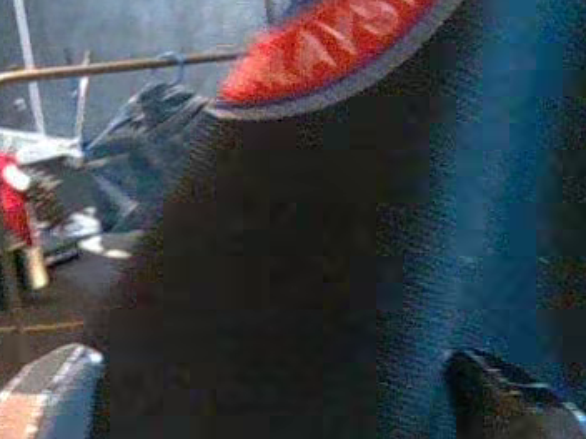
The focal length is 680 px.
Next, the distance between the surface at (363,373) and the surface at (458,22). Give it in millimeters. The straight-line distance between the surface at (363,373) and the surface at (458,22) is 52 mm.
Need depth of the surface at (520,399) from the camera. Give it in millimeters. The distance between the lens and the surface at (520,399) is 88 mm.
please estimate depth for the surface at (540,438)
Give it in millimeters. From the viewpoint of this photo, the surface at (540,438) is 81 mm away.
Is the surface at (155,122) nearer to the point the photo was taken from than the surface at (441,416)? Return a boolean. false
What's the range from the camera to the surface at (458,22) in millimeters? The surface at (458,22) sits 99 mm from the camera.
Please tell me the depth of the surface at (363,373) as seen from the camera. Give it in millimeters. The surface at (363,373) lies at roughly 102 mm from the camera.
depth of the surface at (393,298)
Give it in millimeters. The surface at (393,298) sits 100 mm from the camera.
